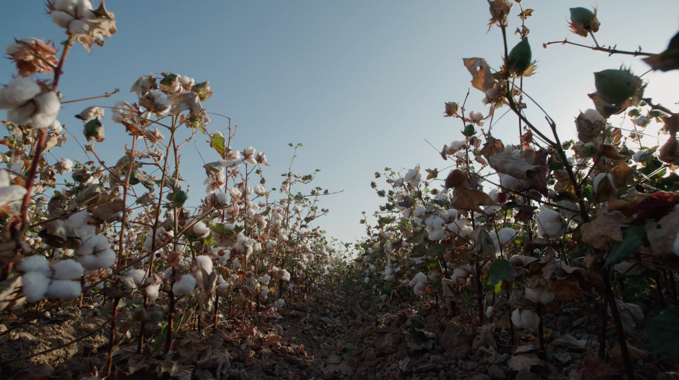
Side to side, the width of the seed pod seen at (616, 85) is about 3.2 cm.
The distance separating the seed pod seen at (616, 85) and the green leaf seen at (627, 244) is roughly 15.1 cm.
